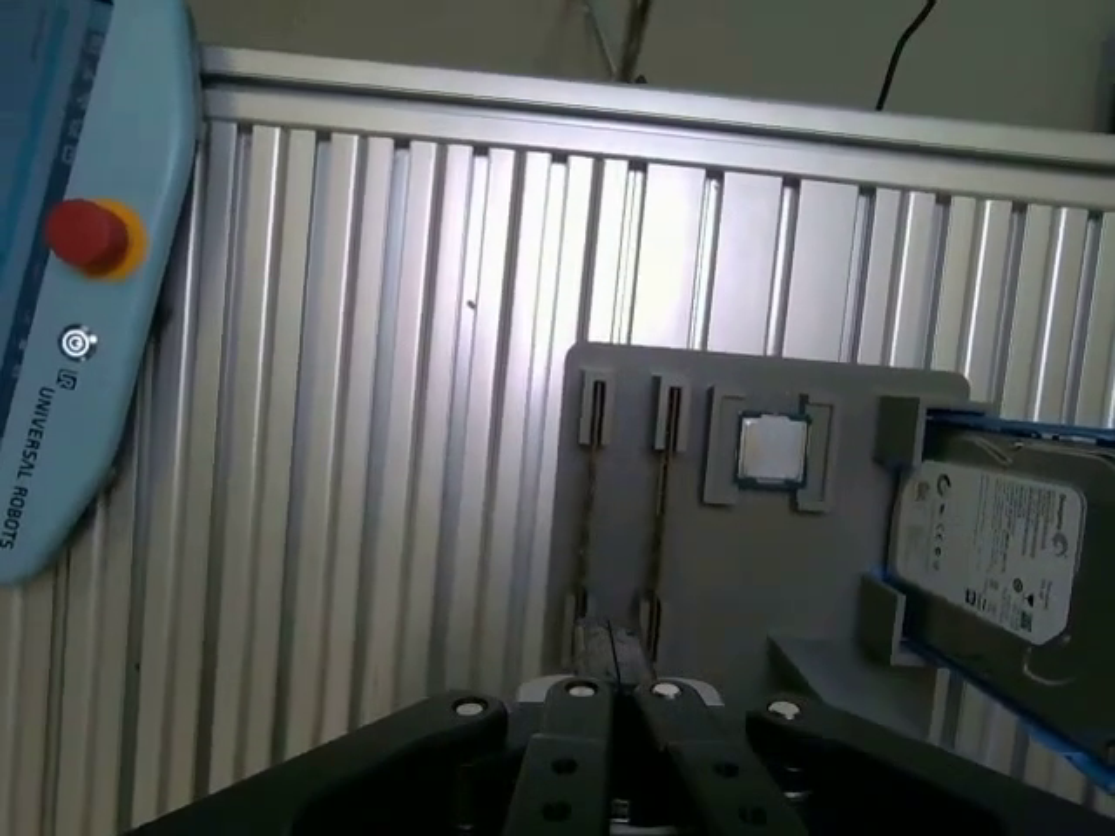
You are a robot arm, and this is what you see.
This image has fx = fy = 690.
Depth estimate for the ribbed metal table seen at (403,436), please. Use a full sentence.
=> Looking through the camera, the ribbed metal table is about 354 millimetres away.
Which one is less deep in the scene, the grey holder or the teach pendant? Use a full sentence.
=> Measured from the camera, the closer of the grey holder and the teach pendant is the teach pendant.
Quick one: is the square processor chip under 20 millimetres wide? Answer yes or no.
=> No
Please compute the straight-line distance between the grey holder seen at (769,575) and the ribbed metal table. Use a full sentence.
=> The grey holder and the ribbed metal table sit about 200 millimetres from each other.
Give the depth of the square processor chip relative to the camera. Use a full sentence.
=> The square processor chip lies at roughly 336 millimetres from the camera.
